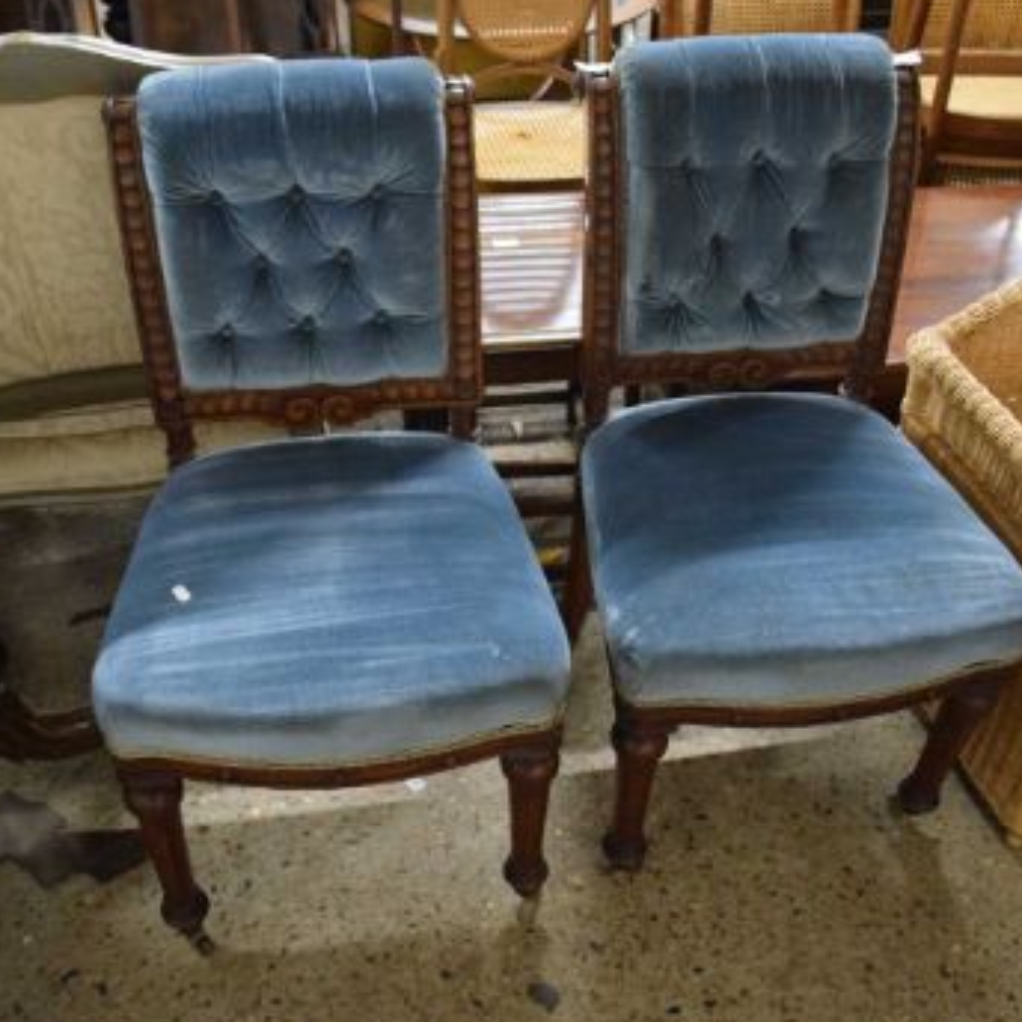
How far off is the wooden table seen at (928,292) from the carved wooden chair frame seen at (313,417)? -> 0.85 m.
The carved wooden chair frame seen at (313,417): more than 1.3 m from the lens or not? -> Yes.
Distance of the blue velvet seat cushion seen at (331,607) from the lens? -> 1.53 m.
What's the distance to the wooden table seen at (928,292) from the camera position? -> 2.01 m.
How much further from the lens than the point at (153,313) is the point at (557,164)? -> 0.85 m.
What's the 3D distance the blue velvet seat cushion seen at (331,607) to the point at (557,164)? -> 1.25 m.
